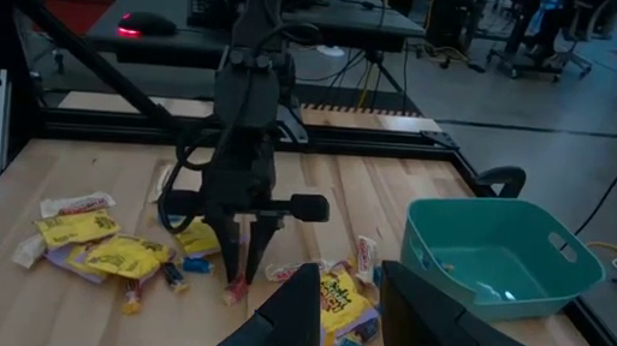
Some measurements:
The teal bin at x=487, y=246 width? about 8.6 inches
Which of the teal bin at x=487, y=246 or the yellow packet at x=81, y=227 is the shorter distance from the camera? the yellow packet
